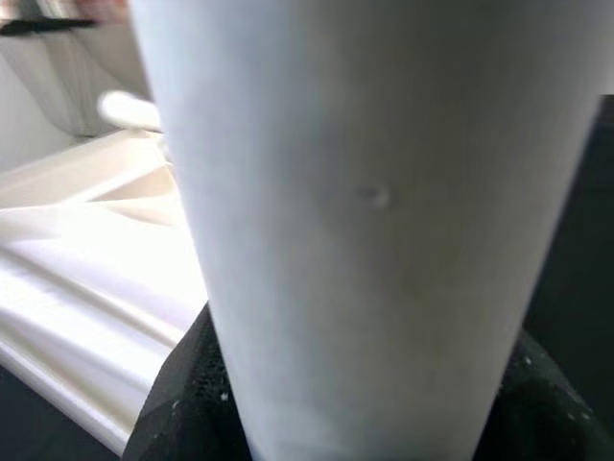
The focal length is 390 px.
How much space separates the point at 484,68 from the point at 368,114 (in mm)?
13

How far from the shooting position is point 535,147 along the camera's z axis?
5.3 cm

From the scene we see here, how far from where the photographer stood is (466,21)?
0.039m

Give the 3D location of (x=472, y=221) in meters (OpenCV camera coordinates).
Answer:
(0.021, -0.001, 0.049)

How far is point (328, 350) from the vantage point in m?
0.054

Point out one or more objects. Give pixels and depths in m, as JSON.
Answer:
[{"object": "white tube", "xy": [374, 220], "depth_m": 0.047}]

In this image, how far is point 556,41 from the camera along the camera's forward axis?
44 mm

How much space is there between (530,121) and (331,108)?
2.6cm

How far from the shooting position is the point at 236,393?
6.2 cm

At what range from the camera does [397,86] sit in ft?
0.134

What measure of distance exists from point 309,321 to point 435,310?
1.7 cm

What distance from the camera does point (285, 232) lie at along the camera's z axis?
50 millimetres

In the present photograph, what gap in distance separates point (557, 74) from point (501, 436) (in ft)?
0.180

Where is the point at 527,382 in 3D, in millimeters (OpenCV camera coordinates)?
(36, 26, 62)

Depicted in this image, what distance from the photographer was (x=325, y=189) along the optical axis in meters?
0.046
